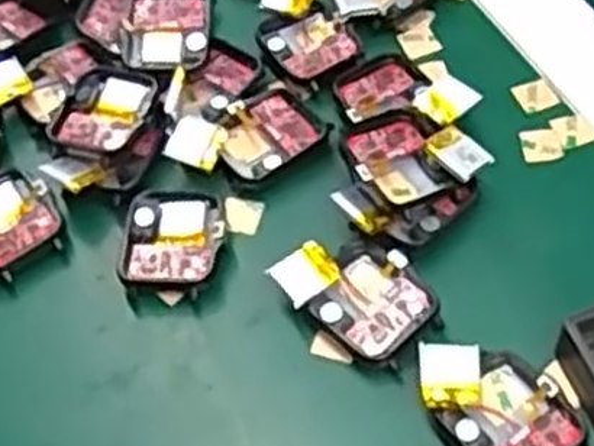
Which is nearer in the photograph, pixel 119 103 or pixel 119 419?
pixel 119 419

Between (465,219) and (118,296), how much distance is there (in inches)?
5.25

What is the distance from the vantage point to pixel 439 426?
13.99 inches

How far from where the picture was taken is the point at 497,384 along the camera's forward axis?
36.7 centimetres

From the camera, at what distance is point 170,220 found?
1.349 feet

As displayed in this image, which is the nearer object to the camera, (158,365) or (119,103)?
(158,365)

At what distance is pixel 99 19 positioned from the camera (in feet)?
1.51

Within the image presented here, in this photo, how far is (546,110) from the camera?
17.18 inches

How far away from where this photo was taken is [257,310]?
394 mm

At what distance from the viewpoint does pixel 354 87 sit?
0.44m

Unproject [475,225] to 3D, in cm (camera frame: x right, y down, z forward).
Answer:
(6.8, 0.1, 40.5)

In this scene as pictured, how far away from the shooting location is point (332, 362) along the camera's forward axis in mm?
379

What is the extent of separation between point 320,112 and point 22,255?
0.13m

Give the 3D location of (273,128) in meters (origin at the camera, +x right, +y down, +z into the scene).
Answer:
(-0.010, -0.039, 0.436)

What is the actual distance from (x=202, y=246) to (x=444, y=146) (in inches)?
3.86

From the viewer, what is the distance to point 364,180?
39.7 centimetres

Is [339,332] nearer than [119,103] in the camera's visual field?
Yes

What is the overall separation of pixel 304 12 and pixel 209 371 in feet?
0.57

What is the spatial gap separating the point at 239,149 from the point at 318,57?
56 millimetres

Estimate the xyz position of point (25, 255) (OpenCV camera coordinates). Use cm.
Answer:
(-10.2, 1.2, 40.8)

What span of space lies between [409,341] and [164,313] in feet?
0.30
